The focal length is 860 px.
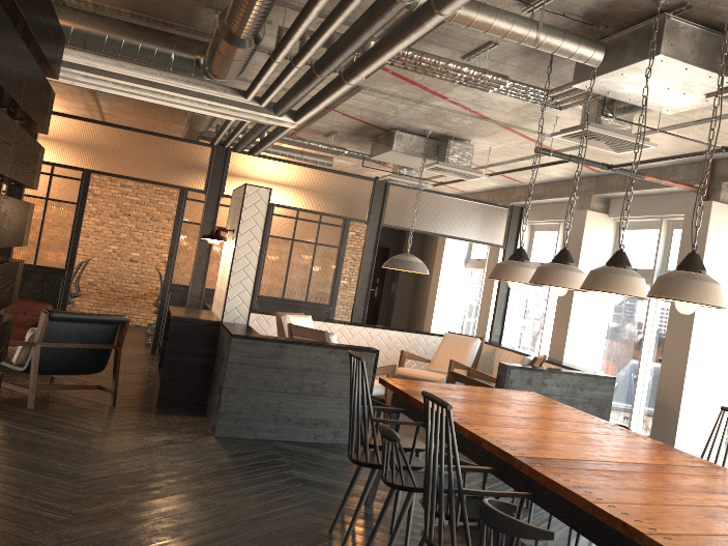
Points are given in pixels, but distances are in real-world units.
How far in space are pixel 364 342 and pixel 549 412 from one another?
20.0 feet

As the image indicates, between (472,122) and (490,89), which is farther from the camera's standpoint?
(472,122)

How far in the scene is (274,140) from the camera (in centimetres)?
977

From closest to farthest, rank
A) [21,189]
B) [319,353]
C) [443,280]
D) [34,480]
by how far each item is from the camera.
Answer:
[34,480] < [319,353] < [21,189] < [443,280]

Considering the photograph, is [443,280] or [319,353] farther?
[443,280]

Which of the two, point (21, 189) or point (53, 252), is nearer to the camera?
point (21, 189)

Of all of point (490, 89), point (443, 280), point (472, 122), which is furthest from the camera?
point (443, 280)

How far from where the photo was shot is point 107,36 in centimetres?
701

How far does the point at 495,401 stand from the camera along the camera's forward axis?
215 inches

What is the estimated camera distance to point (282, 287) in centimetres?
1281

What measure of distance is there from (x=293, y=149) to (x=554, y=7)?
7929 mm

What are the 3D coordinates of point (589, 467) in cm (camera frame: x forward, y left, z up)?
(359, -95, -84)

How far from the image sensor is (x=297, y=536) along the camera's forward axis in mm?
4987

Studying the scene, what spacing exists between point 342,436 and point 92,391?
104 inches

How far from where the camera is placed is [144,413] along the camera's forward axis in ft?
26.8

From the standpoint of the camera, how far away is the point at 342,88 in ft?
20.5

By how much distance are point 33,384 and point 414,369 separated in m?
3.90

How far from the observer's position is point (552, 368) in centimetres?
827

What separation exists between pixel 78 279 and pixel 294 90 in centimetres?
895

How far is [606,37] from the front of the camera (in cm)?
498

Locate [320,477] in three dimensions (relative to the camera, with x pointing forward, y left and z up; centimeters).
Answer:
(641, 27, -144)

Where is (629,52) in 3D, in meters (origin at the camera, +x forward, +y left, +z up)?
(4.71, -1.46, 1.26)

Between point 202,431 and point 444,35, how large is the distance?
3.82 m
